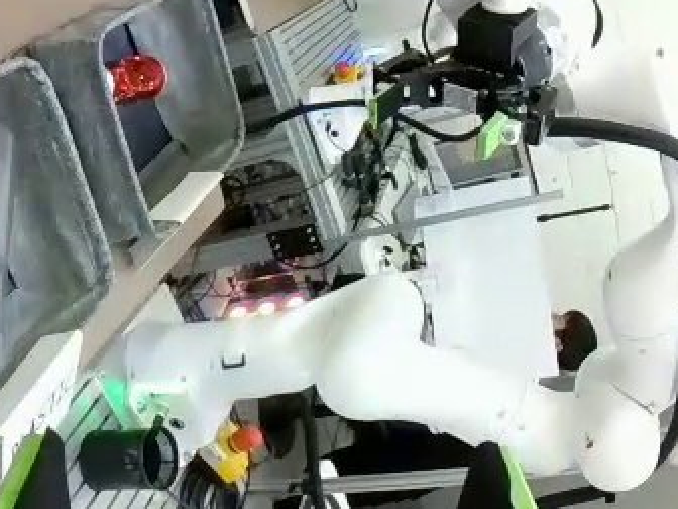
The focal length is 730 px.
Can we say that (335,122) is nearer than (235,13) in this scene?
No

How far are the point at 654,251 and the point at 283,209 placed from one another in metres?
1.563

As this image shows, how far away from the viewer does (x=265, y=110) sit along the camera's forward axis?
1.988m

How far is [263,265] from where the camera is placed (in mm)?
2297

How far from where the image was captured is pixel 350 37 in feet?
8.513

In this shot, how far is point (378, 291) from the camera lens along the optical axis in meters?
0.914

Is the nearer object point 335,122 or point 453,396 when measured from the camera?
point 453,396

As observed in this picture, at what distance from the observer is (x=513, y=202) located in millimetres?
2158

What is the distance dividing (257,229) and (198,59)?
141.3 cm

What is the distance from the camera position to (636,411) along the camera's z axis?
0.779 meters

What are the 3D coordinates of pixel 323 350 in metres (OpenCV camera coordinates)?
(-0.017, 0.118, 0.900)

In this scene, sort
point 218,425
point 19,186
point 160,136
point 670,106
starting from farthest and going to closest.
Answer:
point 218,425 > point 160,136 > point 670,106 > point 19,186

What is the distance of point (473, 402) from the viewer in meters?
0.832

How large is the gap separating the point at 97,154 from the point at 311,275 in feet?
5.328

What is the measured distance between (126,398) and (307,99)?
1269 millimetres

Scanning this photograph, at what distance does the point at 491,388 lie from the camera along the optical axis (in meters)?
0.832

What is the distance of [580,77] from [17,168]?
53.2cm

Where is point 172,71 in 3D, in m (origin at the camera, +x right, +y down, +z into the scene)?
(-0.205, -0.233, 0.889)

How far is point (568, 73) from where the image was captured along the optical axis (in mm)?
683

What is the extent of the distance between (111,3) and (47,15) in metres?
0.113

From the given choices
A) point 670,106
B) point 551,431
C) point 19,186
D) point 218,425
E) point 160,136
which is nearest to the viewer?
point 19,186

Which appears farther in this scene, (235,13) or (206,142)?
(235,13)

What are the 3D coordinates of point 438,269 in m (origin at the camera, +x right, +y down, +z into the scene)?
(0.301, 0.044, 2.188)
